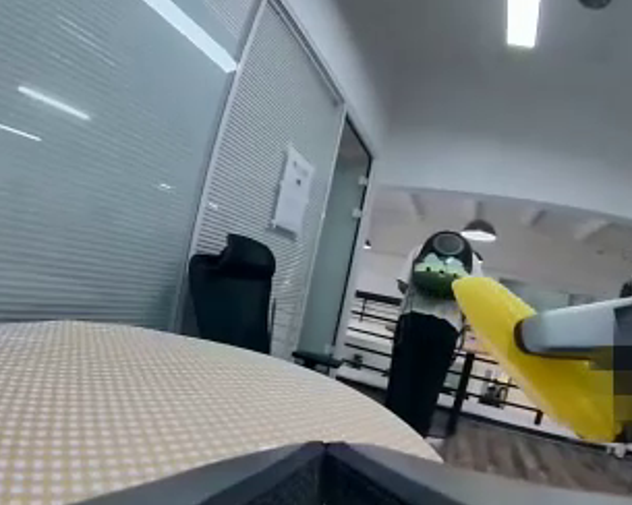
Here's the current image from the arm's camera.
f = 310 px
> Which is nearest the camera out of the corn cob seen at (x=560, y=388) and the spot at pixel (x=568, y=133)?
the corn cob seen at (x=560, y=388)
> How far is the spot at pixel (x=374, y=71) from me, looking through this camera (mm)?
2772 mm
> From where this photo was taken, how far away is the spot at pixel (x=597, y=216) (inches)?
93.7 in
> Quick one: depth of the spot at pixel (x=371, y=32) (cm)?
261.8 cm
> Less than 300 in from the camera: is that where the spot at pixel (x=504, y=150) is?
yep
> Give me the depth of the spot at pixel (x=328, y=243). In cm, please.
273.5 cm
